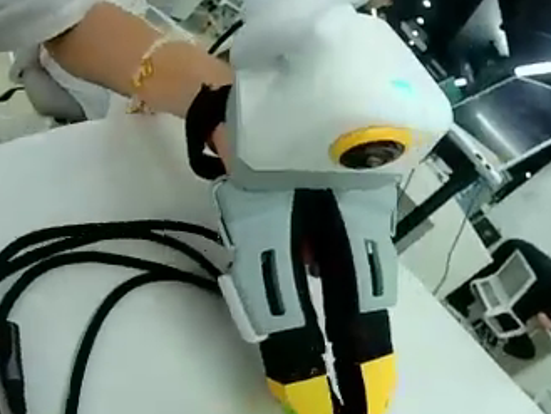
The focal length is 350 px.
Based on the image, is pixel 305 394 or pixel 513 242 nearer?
pixel 305 394

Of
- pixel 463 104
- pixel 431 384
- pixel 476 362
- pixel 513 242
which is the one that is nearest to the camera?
pixel 431 384

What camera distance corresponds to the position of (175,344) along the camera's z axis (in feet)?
0.48

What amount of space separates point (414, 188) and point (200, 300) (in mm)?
1887

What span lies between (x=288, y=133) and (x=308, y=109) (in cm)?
1.1

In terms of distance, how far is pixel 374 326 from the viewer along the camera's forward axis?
153 mm

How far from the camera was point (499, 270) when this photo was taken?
275.8 cm

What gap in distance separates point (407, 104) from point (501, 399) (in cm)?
46.9

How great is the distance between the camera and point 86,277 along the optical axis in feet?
0.46

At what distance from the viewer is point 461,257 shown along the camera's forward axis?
1844 millimetres

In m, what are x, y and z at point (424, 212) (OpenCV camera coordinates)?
(0.323, 0.007, 0.726)

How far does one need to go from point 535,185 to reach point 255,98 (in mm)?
5372

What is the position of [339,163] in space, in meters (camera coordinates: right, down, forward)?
(0.021, -0.015, 0.120)

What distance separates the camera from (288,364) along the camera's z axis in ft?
0.45

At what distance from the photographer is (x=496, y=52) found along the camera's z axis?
4.310 ft

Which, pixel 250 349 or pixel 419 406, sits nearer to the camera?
pixel 250 349

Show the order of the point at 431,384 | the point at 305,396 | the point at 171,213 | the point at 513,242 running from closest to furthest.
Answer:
the point at 305,396 < the point at 171,213 < the point at 431,384 < the point at 513,242

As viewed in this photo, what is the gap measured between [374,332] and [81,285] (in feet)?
0.45

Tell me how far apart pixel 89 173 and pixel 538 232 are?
16.718 feet

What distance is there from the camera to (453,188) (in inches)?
26.92

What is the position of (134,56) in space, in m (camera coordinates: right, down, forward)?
(-0.099, -0.100, 0.207)

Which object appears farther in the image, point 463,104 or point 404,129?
point 463,104

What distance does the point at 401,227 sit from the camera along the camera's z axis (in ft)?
2.48
